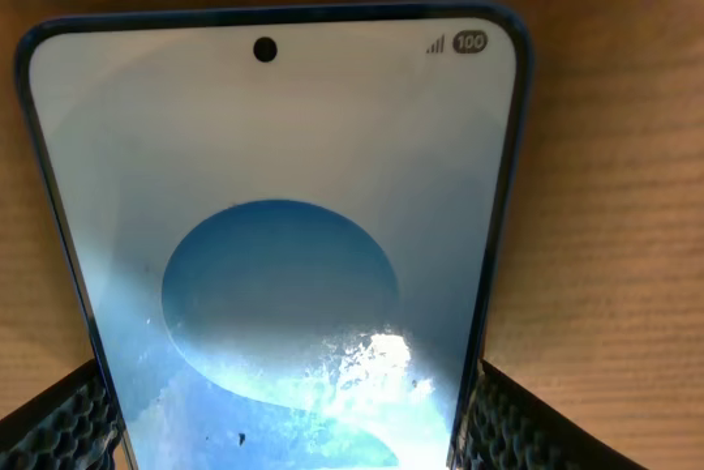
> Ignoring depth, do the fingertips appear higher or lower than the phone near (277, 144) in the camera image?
lower
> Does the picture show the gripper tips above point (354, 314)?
no
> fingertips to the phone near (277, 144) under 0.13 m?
yes
